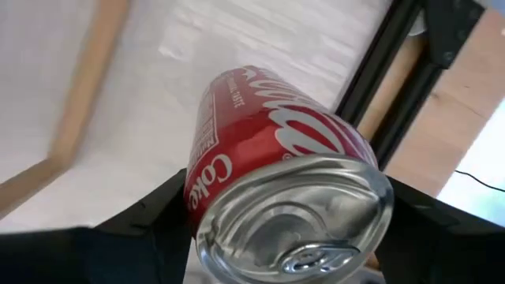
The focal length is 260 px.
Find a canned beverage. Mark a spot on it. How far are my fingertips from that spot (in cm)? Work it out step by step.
Where the fingertips would meet: at (276, 186), depth ~ 10.9 cm
Canned beverage: at (288, 189), depth ~ 7.0 cm
Forward = object depth - fingertip depth = 7.0 - 10.9 = -3.9 cm
Right of the fingertips ~ -0.1 cm
Down from the fingertips ~ -0.6 cm
Straight-line distance = sqrt(forward**2 + right**2 + down**2) = sqrt((-3.9)**2 + (-0.1)**2 + (-0.6)**2) = 3.9 cm
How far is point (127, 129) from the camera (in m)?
0.257
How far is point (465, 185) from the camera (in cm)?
32.2
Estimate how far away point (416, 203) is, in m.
0.075
